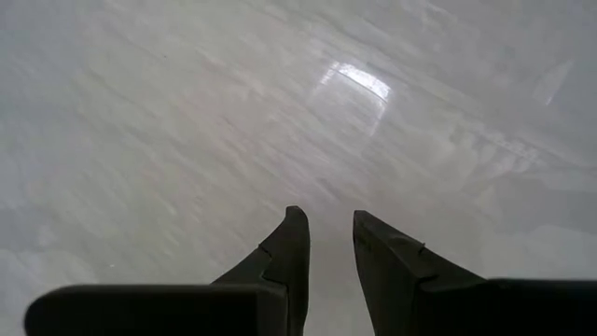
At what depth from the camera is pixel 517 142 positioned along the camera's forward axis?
14.4 cm

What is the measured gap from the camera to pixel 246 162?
0.173 meters

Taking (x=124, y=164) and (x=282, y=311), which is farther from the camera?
(x=124, y=164)

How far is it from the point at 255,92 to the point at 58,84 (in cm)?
14.5

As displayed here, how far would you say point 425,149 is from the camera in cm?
15.3

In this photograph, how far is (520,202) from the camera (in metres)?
0.143

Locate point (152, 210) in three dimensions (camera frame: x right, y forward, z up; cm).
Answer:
(-9.3, 18.5, -2.6)

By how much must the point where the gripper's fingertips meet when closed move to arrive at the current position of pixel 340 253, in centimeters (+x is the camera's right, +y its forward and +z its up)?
(0.9, 5.0, -2.7)

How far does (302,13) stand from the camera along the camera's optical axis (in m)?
0.170

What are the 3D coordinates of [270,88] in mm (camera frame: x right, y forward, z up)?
(-19, 172, 46)

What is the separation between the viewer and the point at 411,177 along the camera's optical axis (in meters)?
0.154

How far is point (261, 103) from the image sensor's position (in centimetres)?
17.3

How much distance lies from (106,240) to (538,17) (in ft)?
0.897

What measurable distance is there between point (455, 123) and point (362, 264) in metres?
0.099

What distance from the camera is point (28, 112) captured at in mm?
208

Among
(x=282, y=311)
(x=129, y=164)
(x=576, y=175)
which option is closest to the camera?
(x=282, y=311)

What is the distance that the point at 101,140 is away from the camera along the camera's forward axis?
0.195 meters

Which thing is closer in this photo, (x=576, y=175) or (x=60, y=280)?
(x=576, y=175)

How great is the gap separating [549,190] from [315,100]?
4.85 inches

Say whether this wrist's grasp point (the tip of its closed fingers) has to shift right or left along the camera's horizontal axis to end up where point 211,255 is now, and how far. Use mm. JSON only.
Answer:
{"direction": "left", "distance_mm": 64}

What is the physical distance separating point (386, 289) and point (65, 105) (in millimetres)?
235

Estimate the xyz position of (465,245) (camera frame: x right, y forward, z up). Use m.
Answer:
(0.081, 0.147, -0.038)

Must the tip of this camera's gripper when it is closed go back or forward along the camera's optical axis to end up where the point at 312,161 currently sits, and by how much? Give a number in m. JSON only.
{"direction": "forward", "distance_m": 0.056}

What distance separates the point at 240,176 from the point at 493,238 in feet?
0.446

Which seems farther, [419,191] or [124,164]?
[124,164]

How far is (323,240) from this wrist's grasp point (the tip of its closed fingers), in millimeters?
56

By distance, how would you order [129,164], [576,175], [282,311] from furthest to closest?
[129,164] → [576,175] → [282,311]
